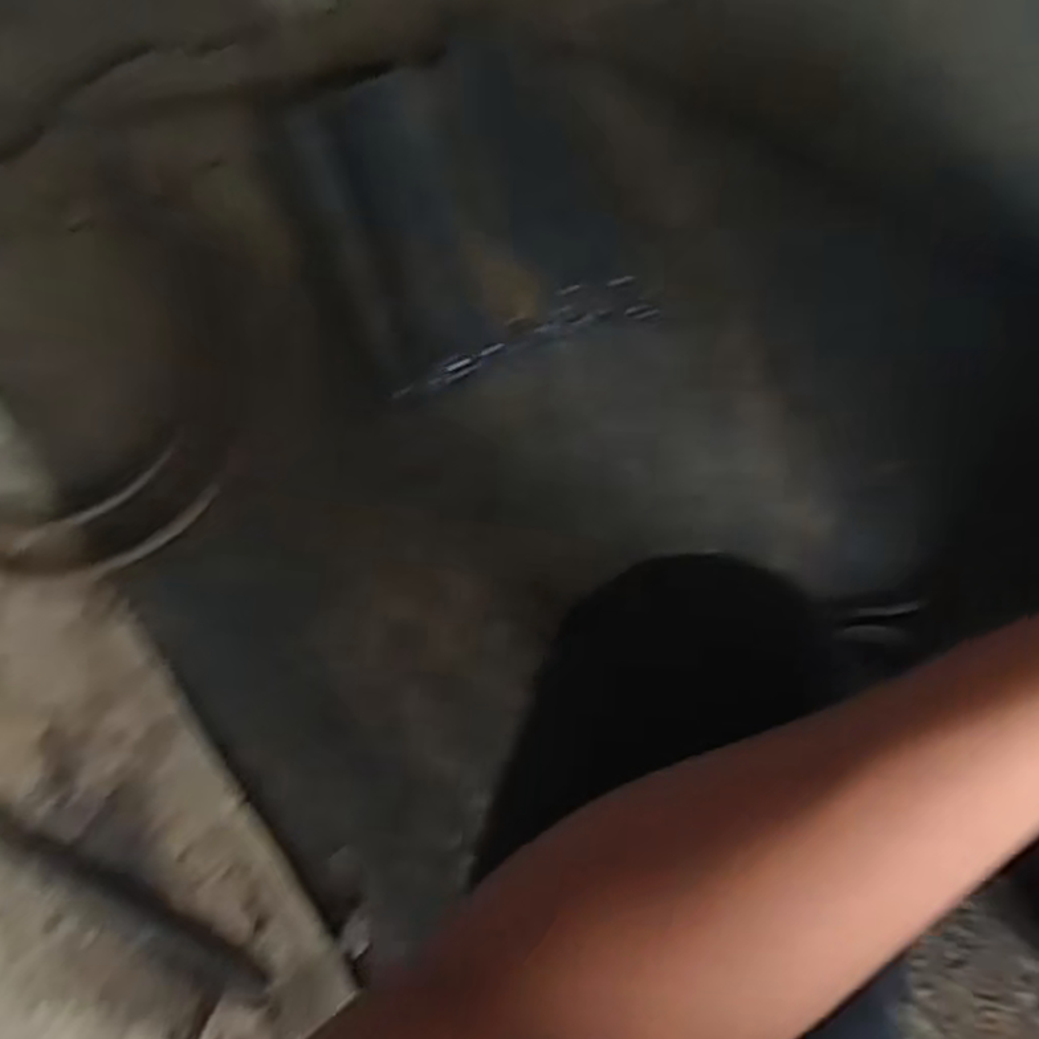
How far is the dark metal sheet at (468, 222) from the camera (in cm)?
87.8
